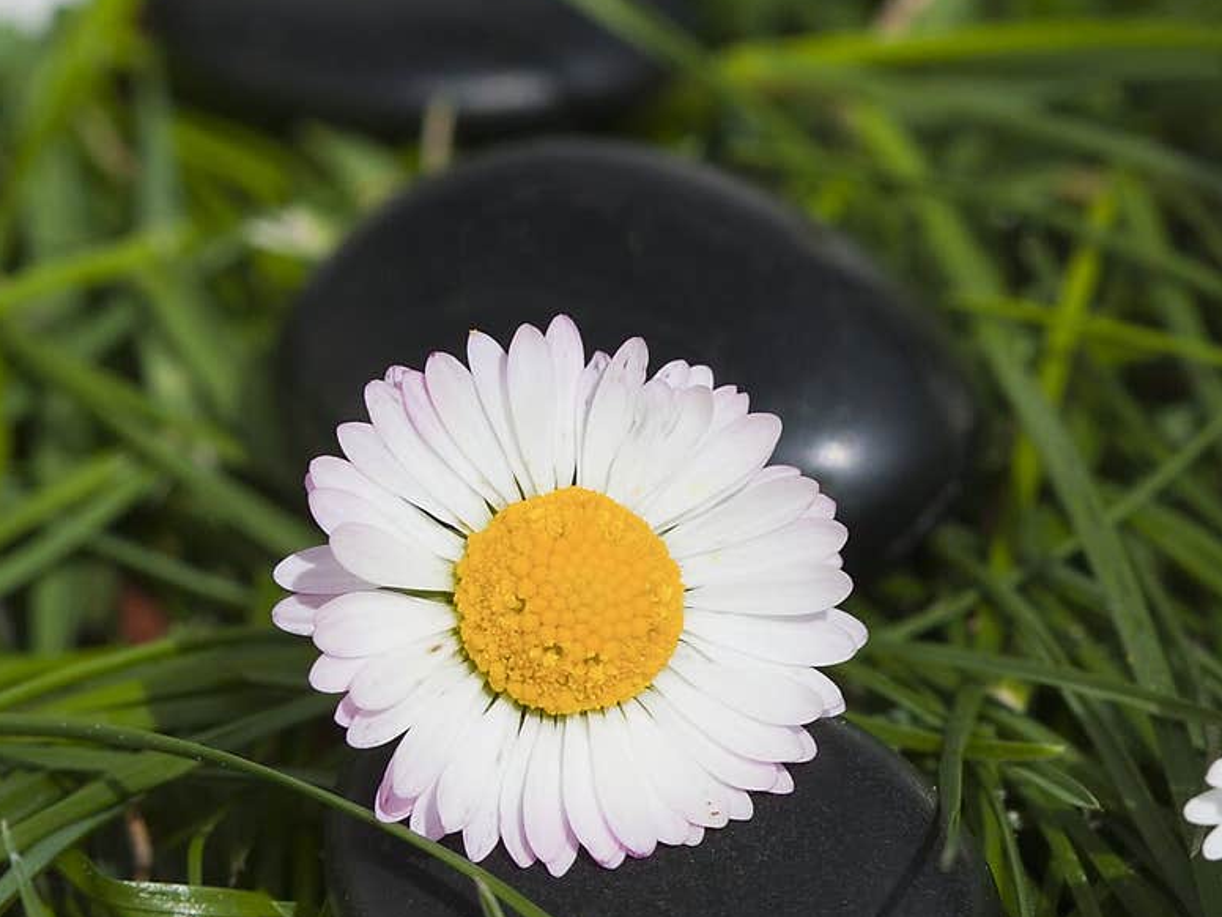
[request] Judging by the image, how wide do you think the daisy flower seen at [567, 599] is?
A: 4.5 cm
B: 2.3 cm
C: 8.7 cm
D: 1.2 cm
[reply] B
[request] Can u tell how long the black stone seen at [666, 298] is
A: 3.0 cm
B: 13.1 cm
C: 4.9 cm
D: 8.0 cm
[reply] A
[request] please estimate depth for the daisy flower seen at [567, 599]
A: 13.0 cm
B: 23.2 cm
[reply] A
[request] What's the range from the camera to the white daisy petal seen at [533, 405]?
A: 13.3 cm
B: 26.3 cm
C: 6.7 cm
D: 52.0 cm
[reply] A
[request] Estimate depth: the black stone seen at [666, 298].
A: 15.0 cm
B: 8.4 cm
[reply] A
